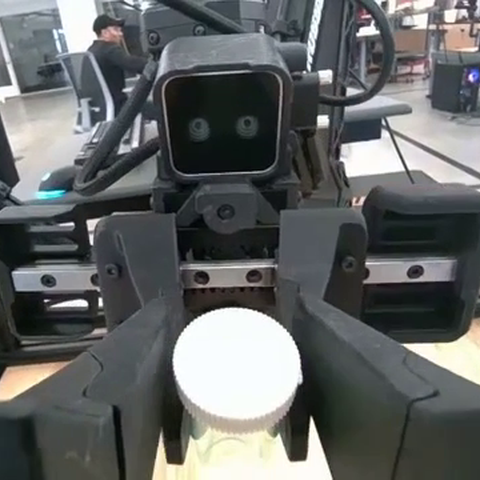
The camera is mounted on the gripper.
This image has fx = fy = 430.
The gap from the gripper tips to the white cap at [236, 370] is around 24 mm.
